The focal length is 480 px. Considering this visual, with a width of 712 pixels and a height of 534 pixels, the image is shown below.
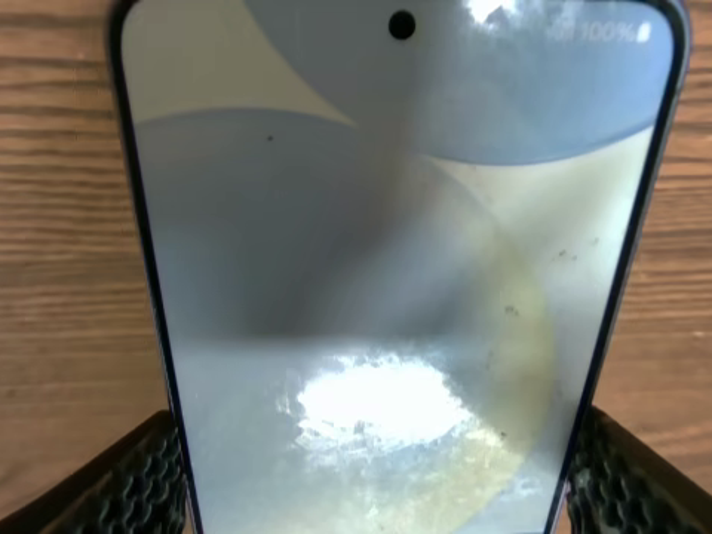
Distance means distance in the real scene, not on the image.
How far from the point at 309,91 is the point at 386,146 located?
0.013 metres

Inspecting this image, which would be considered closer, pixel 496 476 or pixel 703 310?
pixel 496 476

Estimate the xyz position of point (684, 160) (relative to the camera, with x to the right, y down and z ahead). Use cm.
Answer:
(10.0, -3.2, 14.4)

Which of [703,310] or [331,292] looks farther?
[703,310]

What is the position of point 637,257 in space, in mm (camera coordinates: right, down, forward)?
(94, -3, 160)

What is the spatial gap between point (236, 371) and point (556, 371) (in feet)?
0.181

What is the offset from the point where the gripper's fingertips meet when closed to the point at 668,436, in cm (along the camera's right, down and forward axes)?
(13.5, 3.9, 10.9)

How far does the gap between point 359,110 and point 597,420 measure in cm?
6.7

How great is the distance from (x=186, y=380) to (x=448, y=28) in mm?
69

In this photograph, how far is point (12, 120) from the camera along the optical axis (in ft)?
0.428

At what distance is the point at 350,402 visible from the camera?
3.35 inches

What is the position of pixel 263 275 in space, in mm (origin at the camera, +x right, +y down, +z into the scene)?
(-15, 1, 77)

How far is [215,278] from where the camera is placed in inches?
3.03

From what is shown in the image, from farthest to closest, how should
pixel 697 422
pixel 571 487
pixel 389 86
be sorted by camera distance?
pixel 697 422
pixel 571 487
pixel 389 86

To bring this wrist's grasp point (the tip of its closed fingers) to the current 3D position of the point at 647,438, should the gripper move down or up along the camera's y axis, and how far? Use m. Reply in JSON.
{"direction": "down", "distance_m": 0.040}

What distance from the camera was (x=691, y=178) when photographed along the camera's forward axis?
0.147m

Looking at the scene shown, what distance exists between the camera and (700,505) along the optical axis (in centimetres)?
6.3

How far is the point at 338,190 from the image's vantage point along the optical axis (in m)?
0.072

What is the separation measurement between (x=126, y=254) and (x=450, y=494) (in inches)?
4.64

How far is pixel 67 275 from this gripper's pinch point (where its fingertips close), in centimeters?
11.4

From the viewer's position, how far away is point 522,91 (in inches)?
2.59

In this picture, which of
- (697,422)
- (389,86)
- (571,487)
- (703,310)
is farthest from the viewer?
(697,422)

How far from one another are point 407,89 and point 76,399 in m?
0.176

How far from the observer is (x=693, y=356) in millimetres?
183

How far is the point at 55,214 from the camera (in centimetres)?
14.4

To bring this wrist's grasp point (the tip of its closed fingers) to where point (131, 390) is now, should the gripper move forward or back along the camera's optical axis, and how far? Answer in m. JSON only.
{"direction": "forward", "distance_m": 0.084}

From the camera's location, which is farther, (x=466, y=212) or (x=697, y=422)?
(x=697, y=422)
